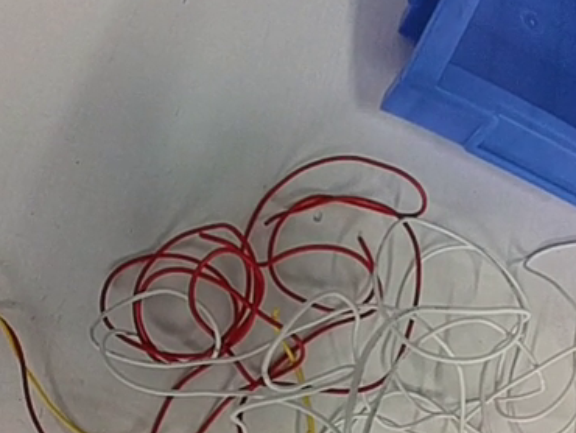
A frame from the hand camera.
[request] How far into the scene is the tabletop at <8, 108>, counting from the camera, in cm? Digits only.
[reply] 21.2
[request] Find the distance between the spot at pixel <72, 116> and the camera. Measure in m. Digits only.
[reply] 0.217
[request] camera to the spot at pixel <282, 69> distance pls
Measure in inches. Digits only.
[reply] 9.5
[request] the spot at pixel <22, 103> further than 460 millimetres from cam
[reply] no
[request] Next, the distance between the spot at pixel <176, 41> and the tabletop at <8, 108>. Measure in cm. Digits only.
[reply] 8.3
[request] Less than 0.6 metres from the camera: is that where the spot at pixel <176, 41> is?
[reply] yes
